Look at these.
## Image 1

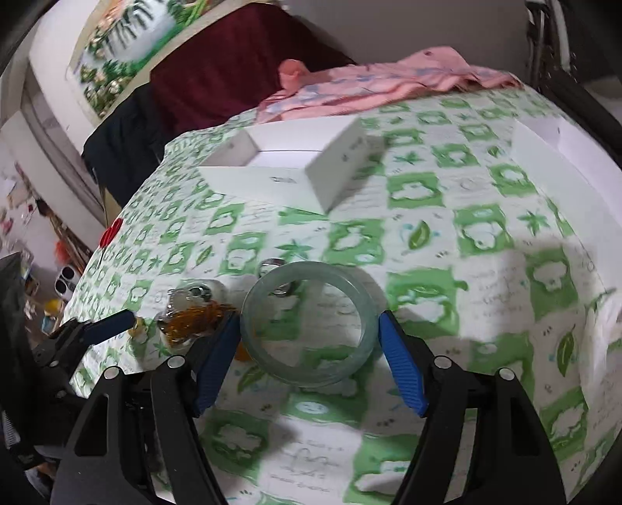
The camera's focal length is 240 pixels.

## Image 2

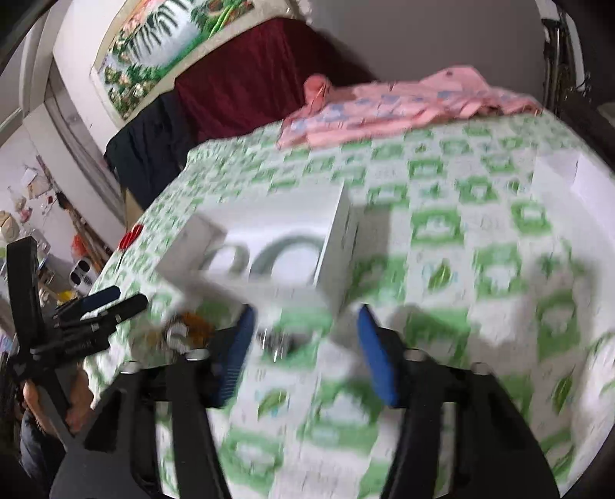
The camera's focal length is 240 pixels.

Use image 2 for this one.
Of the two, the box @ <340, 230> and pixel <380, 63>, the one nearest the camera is the box @ <340, 230>.
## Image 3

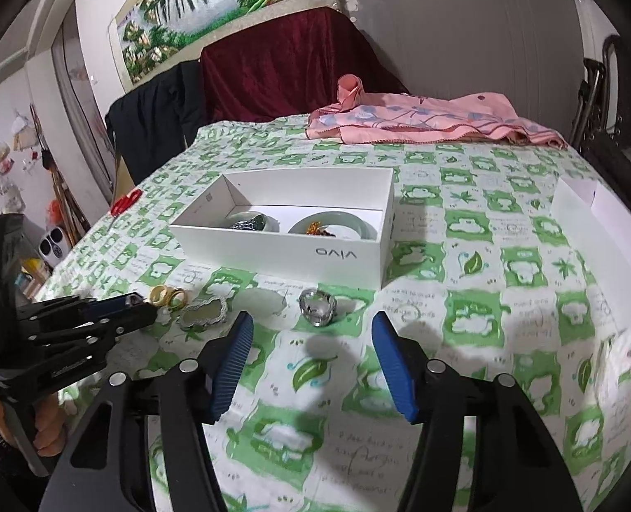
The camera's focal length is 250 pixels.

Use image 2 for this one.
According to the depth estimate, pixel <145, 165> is 791 mm from the camera.
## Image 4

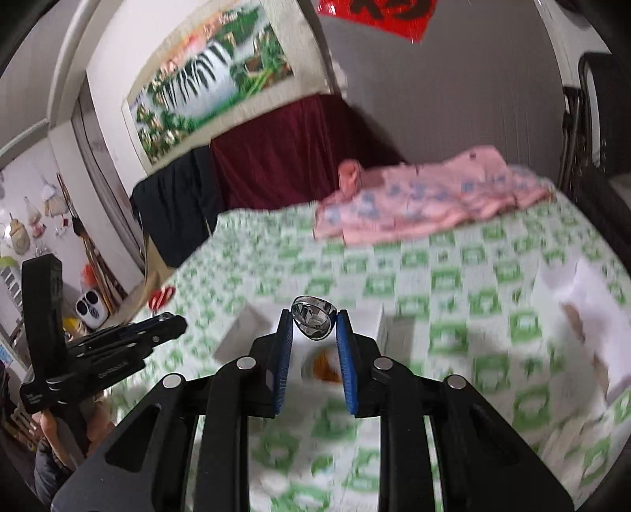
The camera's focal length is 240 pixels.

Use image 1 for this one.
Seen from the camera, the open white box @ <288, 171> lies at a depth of 171 mm.
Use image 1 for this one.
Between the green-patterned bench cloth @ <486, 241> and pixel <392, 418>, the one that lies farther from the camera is the green-patterned bench cloth @ <486, 241>.
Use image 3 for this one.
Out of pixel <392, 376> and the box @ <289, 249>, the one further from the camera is the box @ <289, 249>.
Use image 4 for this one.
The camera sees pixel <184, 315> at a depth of 418 mm.
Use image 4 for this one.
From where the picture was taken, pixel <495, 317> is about 211 mm away.
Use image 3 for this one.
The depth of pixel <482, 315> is 134 mm.
